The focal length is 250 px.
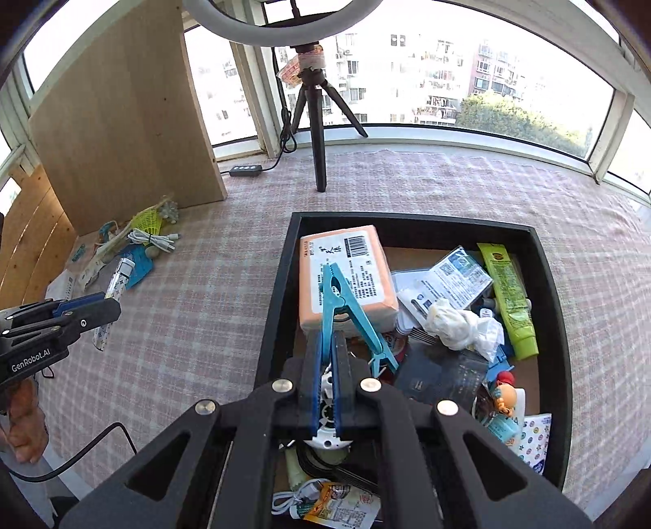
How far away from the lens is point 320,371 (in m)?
0.089

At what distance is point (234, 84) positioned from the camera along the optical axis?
34.6 centimetres

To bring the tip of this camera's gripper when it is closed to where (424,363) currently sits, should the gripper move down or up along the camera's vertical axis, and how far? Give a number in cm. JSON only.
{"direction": "down", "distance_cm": 3.9}

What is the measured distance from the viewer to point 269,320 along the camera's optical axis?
224mm

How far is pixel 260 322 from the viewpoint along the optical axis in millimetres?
275

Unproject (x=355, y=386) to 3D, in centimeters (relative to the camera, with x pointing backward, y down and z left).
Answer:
(-8.0, 4.0, -1.0)

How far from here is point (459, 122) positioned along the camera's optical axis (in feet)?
1.334

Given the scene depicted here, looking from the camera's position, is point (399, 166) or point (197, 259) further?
point (399, 166)

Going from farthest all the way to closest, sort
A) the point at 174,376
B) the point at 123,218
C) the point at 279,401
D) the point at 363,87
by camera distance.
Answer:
the point at 123,218 > the point at 363,87 > the point at 174,376 > the point at 279,401

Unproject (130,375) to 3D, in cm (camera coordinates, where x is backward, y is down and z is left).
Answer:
(-24.8, 14.6, 27.5)

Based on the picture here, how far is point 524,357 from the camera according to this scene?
0.178 m

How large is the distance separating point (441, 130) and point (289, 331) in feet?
1.582

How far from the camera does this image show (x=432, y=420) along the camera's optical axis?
63 millimetres

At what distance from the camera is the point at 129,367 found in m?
0.254

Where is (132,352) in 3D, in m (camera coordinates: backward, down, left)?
(-0.266, 0.117, 0.280)

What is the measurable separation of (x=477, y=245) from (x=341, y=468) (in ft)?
0.941

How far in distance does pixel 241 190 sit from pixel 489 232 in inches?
15.30

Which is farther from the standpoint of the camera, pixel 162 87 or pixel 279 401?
pixel 162 87

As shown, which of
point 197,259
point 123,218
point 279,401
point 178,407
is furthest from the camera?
point 123,218

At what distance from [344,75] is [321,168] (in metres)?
0.212

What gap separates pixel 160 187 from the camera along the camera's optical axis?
36.9cm

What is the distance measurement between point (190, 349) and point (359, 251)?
230mm

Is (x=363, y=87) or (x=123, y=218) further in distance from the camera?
(x=123, y=218)

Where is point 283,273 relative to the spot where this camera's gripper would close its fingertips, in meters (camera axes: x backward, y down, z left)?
(-0.119, -0.034, 0.044)

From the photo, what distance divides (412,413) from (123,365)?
1.261 ft

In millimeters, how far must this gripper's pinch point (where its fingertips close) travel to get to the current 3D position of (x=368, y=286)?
95

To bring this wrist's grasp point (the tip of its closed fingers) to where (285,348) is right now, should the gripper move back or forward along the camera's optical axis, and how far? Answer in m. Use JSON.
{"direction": "forward", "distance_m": 0.103}
